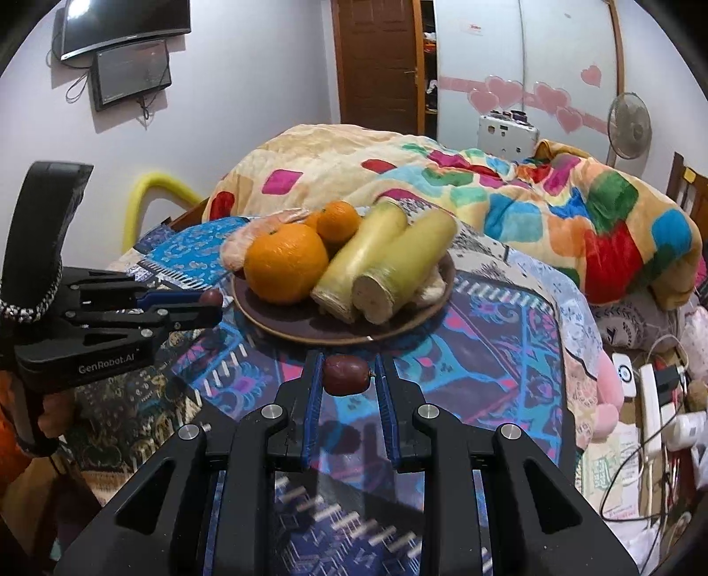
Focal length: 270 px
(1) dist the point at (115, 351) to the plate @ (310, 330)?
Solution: 12.7 centimetres or so.
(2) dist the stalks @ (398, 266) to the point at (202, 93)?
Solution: 163.8 centimetres or so.
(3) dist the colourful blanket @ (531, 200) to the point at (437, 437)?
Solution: 59.7 centimetres or so.
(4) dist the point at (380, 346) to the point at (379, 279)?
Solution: 5.7 centimetres or so.
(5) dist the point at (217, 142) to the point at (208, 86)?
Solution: 37.4 centimetres or so.
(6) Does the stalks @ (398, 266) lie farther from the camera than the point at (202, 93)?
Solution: no
